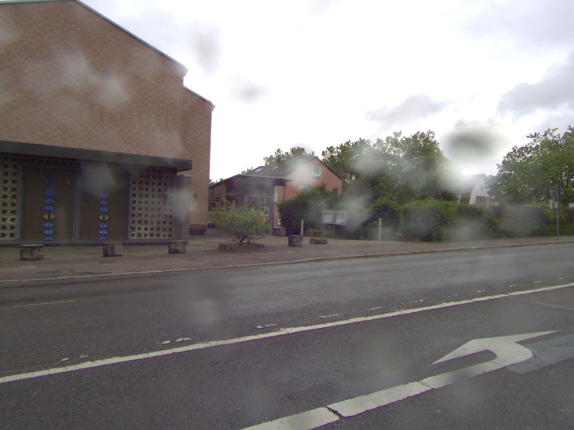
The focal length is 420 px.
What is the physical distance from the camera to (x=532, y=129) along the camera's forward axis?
175 feet

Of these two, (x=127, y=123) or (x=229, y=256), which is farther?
(x=127, y=123)

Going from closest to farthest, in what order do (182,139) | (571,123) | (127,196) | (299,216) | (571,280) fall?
(571,280), (127,196), (182,139), (299,216), (571,123)

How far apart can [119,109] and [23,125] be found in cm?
473

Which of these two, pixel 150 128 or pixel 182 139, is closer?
pixel 150 128

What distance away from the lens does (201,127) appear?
28094 mm

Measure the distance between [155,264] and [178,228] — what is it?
8466 mm

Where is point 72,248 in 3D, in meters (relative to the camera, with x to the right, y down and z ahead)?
(-7.86, 1.19, 15.13)

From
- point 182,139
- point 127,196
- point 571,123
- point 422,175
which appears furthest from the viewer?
point 571,123

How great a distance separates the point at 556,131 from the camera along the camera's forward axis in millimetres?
51043

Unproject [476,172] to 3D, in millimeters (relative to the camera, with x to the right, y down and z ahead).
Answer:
(32192, -7030, 72545)

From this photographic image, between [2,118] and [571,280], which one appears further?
[2,118]

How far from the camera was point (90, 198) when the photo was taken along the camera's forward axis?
61.0ft

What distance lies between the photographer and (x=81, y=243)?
1715 cm

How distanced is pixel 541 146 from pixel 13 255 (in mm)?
56368

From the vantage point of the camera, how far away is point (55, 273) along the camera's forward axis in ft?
31.9

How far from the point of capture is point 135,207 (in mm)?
19650

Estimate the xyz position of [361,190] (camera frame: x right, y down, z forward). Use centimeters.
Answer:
(871, -276, 4980)

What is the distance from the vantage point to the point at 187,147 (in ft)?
90.2

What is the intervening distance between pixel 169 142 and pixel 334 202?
1086 centimetres

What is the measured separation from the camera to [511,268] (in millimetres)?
10525

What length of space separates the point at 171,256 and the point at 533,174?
166 feet

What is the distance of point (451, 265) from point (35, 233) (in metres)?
16.2
